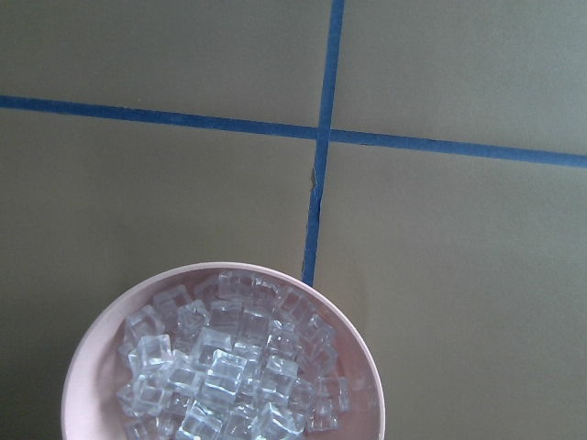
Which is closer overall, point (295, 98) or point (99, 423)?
point (99, 423)

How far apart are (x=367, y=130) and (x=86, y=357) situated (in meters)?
0.265

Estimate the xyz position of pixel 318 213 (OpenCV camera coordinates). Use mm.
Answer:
(20, -5, 355)

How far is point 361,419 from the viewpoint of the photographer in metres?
0.294

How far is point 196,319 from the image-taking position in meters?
0.303

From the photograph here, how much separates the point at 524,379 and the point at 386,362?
0.121m

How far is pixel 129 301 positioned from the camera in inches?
10.68

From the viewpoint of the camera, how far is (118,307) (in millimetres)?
267

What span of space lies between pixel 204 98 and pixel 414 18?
0.600ft

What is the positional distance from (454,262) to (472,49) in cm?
17.7

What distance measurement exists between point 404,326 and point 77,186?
299mm

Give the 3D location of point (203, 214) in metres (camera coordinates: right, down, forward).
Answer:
(-0.077, -0.004, 0.355)

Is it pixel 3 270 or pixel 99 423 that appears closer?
pixel 99 423

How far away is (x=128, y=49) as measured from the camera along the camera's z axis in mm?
346

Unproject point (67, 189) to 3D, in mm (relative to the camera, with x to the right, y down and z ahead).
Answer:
(-189, -24, 353)

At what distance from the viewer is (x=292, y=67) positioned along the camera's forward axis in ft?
1.141

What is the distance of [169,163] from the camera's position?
0.352 meters

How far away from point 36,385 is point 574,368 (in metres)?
0.465

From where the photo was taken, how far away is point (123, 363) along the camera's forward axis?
317mm

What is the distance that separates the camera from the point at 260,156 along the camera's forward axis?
352 millimetres

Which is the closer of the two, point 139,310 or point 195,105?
point 139,310
